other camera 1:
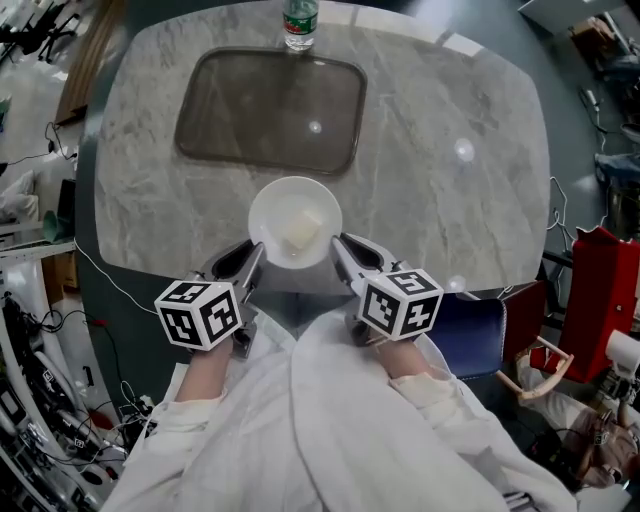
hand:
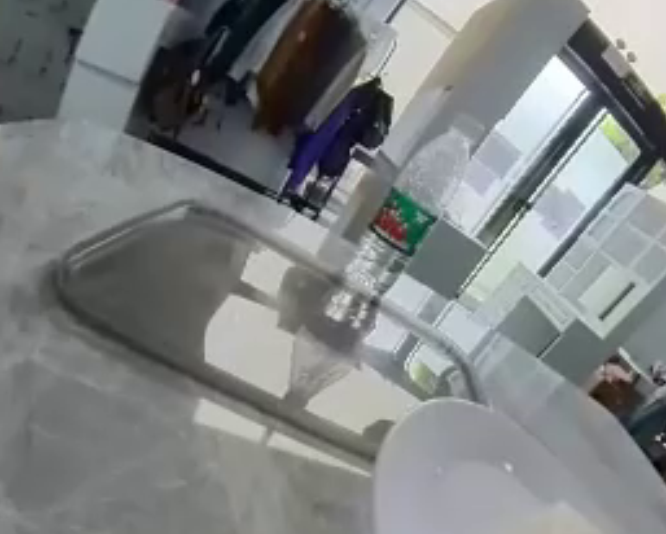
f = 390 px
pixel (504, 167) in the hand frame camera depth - 3.39 metres
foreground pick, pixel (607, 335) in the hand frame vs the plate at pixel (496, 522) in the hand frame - the plate at pixel (496, 522) in the hand frame
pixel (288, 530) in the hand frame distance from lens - 0.16 metres
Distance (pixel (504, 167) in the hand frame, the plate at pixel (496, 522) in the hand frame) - 3.71 metres
